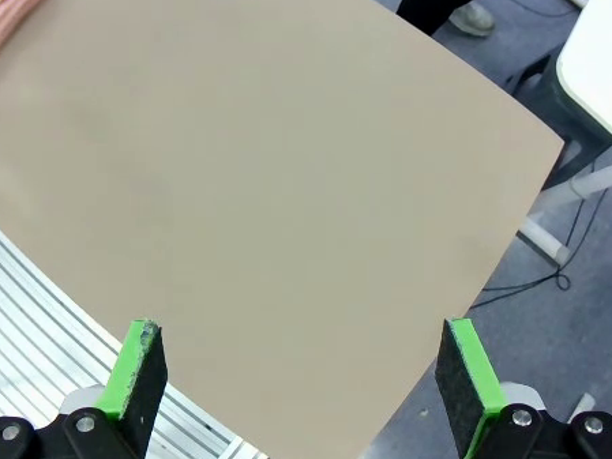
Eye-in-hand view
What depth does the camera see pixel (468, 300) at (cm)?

63 cm

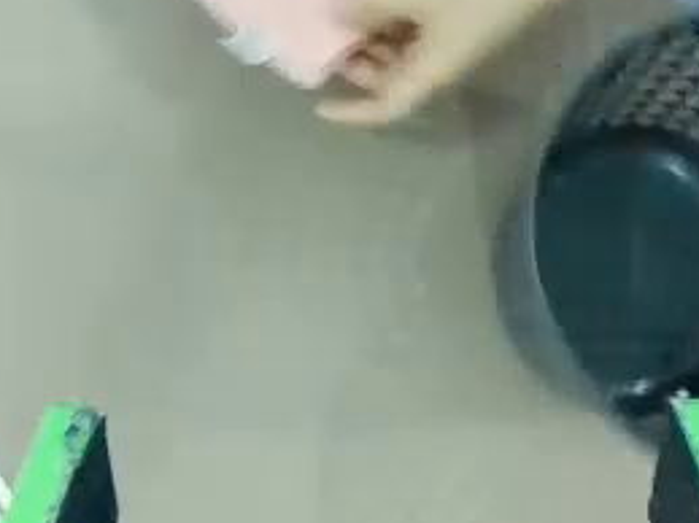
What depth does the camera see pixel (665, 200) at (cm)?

68 cm

